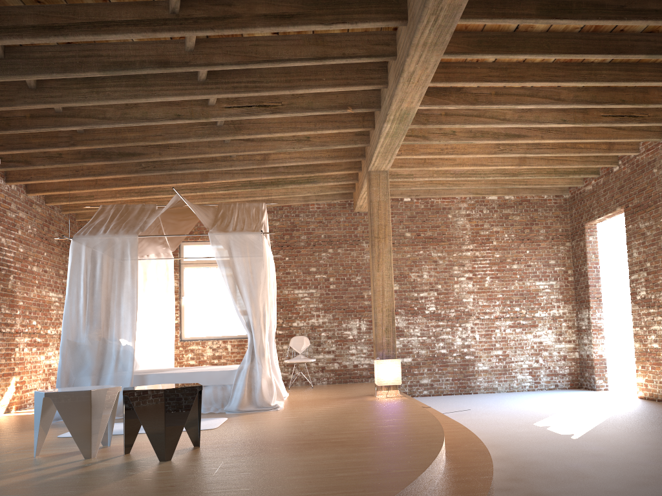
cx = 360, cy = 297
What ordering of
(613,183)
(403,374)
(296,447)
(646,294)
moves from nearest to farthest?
(296,447) < (646,294) < (613,183) < (403,374)

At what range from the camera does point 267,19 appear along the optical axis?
459 cm

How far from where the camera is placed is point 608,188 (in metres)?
9.47

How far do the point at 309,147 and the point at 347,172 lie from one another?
1355mm

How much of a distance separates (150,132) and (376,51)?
10.0 ft

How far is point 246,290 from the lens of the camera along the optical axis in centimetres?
679

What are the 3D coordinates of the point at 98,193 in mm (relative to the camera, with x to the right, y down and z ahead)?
(-4109, -1635, 8969)

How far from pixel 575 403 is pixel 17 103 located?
7989mm

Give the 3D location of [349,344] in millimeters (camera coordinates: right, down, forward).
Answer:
(-178, 859, 10354)

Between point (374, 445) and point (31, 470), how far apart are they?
2292mm

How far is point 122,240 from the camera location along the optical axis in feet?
21.9

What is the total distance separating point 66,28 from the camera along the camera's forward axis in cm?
444

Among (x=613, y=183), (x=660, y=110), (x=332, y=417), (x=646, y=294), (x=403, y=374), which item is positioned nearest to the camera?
(x=332, y=417)

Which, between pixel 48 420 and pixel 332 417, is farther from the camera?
pixel 332 417

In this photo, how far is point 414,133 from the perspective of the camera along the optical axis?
767cm

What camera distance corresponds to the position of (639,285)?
8679 millimetres

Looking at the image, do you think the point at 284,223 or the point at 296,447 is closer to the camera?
the point at 296,447

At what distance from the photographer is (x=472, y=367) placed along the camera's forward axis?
10.5m

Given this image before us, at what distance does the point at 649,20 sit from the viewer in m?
4.89

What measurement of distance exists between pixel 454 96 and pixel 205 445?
464 centimetres

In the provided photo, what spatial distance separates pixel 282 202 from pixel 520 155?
4.27 metres

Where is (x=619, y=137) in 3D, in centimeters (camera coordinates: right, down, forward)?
(361, -223, 793)

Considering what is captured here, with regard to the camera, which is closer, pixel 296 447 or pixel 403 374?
pixel 296 447
